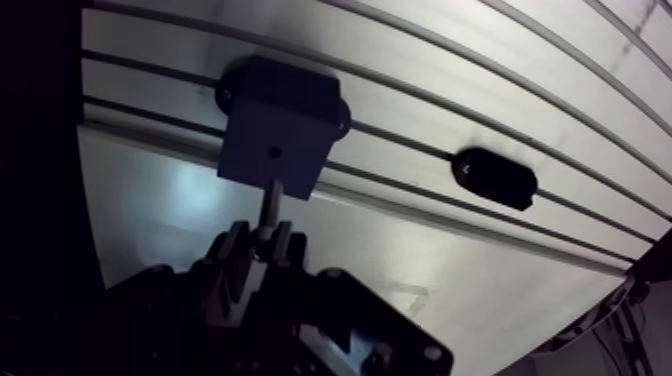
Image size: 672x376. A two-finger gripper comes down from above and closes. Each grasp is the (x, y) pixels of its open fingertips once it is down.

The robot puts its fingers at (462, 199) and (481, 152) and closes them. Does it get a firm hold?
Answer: No

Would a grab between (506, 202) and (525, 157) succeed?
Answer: Yes

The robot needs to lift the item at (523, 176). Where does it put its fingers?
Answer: [[486, 201], [525, 156]]

